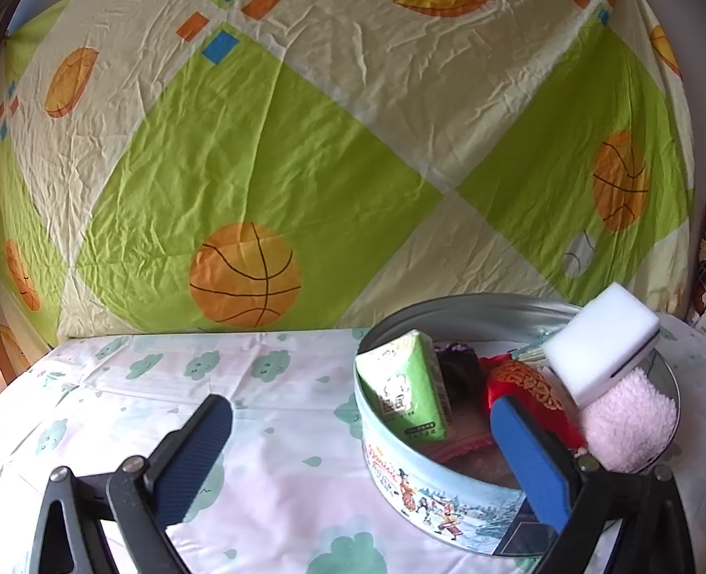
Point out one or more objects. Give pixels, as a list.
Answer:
- pink fluffy towel [632,427]

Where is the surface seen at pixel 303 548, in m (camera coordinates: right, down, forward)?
(-0.030, 0.152, 0.132)

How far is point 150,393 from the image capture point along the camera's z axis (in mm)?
283

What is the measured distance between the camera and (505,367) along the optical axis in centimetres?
19.3

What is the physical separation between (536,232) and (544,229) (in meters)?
0.01

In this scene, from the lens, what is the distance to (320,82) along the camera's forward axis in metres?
0.29

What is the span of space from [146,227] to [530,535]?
471 millimetres

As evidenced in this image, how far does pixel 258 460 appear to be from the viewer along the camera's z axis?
7.99 inches

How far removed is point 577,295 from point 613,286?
0.25 metres

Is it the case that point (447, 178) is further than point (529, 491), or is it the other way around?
point (447, 178)

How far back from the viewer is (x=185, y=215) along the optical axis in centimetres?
33.1

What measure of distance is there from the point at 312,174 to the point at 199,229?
0.15m

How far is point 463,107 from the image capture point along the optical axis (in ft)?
0.98

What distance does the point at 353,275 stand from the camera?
15.10 inches

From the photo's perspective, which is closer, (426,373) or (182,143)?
(426,373)

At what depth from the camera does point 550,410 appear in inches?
6.07

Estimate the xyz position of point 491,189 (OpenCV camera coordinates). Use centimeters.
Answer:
(16.9, -12.3, 34.5)

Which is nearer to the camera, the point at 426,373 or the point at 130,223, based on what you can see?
the point at 426,373
